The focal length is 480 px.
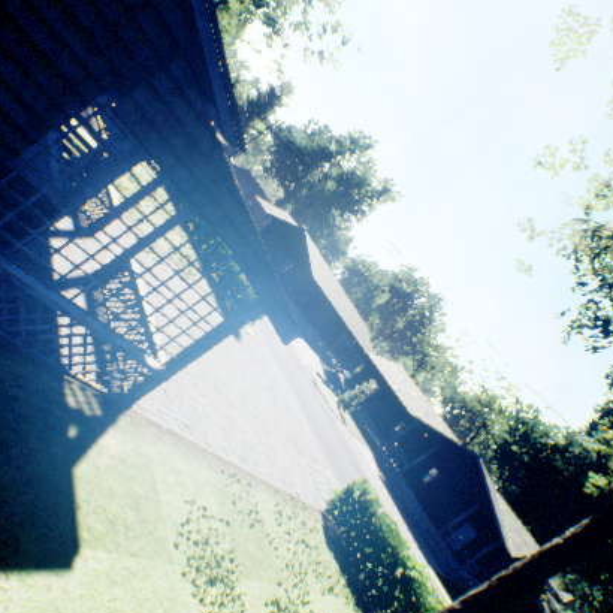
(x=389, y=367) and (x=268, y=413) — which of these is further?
(x=389, y=367)

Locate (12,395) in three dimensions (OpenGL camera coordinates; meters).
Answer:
(-4.00, -1.21, -6.56)

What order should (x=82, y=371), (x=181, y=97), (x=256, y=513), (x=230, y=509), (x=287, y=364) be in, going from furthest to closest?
(x=287, y=364) → (x=256, y=513) → (x=230, y=509) → (x=82, y=371) → (x=181, y=97)

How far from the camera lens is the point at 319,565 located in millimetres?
12814

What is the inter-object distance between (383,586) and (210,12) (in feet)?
53.1

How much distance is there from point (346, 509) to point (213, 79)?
1420 cm

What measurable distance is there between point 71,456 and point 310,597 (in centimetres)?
707

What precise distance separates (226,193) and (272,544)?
8.37m

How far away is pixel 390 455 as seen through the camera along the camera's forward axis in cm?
3847

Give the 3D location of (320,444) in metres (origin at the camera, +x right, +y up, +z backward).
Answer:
(0.68, -6.58, -22.92)

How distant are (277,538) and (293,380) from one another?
16.2 m

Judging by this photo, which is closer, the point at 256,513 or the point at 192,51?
the point at 192,51

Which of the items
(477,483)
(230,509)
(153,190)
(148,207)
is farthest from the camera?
(477,483)

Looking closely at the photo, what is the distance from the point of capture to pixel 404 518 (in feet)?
107

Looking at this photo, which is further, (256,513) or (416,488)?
(416,488)

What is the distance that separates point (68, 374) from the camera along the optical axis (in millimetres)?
7970

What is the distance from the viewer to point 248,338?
23.6m

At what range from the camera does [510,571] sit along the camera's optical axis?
10.4 metres

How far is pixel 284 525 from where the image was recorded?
40.8ft

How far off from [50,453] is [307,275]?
1716 inches

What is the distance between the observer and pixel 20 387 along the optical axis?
6787 millimetres

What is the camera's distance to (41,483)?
19.8ft

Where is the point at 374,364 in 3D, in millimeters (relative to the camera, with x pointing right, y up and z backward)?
(6764, -5695, -47619)
